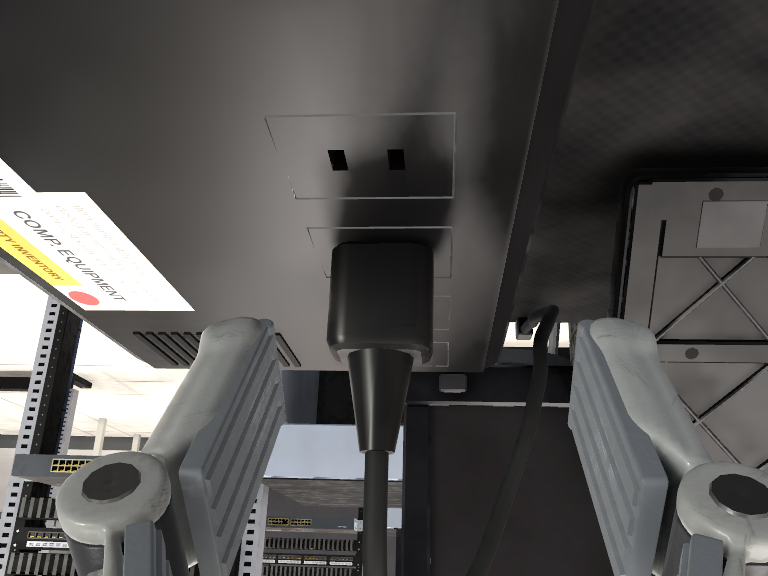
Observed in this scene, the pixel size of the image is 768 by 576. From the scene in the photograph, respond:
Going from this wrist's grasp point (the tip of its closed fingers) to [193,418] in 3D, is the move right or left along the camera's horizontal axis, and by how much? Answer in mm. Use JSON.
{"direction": "left", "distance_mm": 37}

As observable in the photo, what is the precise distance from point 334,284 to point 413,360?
0.096ft

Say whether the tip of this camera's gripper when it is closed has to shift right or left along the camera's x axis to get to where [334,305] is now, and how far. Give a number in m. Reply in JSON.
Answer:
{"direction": "left", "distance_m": 0.020}

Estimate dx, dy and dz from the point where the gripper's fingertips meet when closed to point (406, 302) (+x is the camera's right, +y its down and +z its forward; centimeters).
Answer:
(-0.1, -1.8, 5.4)

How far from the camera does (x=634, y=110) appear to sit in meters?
0.264

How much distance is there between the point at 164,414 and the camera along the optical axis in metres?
0.116

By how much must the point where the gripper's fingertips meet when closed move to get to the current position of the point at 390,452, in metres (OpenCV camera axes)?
(-0.006, 0.020, 0.050)

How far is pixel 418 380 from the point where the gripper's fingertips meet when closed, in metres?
0.242

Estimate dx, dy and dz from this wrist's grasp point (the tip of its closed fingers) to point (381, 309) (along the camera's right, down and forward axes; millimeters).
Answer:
(-8, -16, 53)

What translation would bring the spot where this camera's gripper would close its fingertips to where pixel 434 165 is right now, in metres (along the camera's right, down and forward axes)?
(0.004, -0.049, 0.026)

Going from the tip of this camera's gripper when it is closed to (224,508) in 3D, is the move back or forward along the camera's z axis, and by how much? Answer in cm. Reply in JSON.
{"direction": "back", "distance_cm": 2.3}

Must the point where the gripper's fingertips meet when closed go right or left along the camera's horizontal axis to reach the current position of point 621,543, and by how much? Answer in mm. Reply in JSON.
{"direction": "right", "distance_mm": 28}

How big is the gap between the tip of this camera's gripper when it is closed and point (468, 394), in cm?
24.1

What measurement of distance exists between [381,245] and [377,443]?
0.170 feet

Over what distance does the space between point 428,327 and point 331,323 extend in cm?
2.5

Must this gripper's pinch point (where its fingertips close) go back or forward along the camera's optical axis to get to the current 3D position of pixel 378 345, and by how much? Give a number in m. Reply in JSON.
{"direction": "forward", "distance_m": 0.052}

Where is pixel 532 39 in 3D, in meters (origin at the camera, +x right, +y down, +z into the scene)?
(0.025, -0.042, 0.122)

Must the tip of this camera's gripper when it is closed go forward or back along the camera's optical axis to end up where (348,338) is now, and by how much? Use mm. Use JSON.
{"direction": "forward", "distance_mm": 52}

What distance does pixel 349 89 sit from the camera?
0.447 feet

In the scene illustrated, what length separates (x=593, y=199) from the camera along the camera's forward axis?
0.326m
